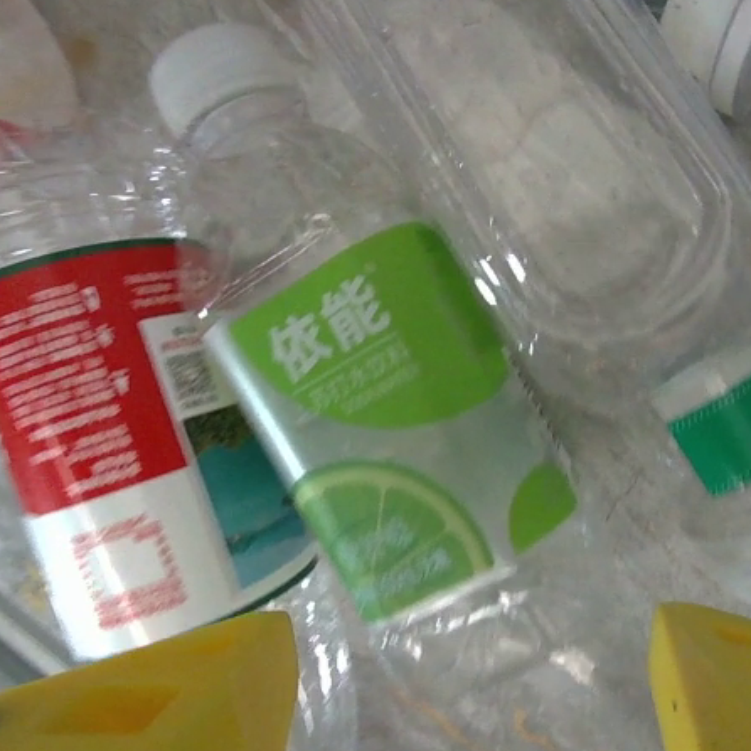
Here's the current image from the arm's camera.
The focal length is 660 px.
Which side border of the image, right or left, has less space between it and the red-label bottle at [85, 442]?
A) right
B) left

B

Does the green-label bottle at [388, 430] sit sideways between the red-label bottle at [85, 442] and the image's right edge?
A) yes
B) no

A

